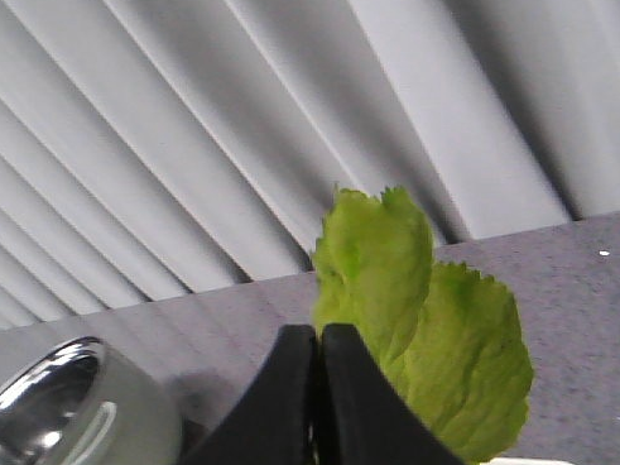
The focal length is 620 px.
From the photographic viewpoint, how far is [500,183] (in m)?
0.577

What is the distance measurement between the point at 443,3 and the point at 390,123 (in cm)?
14.8

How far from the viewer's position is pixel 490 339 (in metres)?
0.147

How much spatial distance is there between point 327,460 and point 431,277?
68 mm

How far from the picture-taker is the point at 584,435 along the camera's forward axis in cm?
41.4

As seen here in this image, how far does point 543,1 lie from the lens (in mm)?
466

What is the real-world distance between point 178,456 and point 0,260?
2.318ft

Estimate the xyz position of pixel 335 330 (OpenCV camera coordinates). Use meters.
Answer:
(0.005, 0.018, 0.113)

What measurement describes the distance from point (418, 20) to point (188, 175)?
0.376 m

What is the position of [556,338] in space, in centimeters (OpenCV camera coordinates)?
(19.2, 8.2, 49.2)

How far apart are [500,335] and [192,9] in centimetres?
54.7

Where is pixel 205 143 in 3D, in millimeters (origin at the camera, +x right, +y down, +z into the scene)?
(-124, -106, 744)

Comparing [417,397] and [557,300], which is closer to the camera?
[417,397]

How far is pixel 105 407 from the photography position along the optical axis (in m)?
0.555

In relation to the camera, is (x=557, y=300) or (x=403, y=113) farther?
(x=403, y=113)

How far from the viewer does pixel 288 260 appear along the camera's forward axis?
821 millimetres

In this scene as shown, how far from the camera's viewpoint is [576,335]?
0.482 meters

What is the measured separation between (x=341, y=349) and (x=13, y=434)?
70.2cm

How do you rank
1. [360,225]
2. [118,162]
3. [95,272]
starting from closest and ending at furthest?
[360,225], [118,162], [95,272]

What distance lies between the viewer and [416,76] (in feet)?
1.756

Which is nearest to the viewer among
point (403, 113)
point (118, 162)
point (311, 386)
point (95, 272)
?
point (311, 386)

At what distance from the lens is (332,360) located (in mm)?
100
